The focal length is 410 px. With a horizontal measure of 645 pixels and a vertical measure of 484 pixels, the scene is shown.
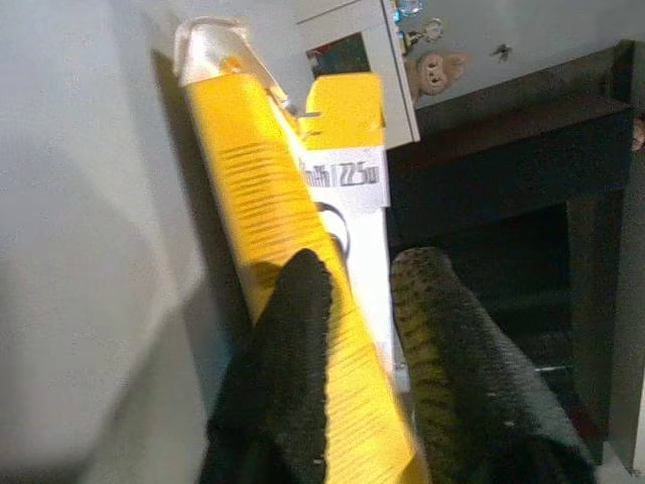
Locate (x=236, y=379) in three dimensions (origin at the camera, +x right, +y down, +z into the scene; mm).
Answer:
(-14, 22, 65)

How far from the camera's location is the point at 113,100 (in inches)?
3.92

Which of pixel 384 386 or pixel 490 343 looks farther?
pixel 384 386

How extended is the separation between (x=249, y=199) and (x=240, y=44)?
0.062m

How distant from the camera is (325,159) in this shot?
181mm

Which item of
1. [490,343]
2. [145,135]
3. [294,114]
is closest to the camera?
[490,343]

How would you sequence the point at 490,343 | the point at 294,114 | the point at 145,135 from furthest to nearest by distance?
1. the point at 294,114
2. the point at 145,135
3. the point at 490,343

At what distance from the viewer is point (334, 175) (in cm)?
18.0

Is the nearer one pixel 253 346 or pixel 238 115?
pixel 253 346

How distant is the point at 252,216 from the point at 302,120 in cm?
8.8

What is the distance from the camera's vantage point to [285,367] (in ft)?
0.206

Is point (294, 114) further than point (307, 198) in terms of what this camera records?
Yes

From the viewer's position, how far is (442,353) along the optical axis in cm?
6.6

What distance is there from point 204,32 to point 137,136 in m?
0.047

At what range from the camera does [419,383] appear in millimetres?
70

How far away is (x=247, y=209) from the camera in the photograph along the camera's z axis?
115mm

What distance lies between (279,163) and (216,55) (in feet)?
0.148

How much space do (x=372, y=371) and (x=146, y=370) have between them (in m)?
0.063

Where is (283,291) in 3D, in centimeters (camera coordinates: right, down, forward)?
(-0.8, 1.0, 8.1)

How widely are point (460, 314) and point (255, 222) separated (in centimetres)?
6.4

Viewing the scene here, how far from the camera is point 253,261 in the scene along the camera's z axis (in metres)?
0.111

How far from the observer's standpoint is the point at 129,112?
10.6cm

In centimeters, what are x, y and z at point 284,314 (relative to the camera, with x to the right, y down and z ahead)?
(-0.7, 1.3, 7.2)
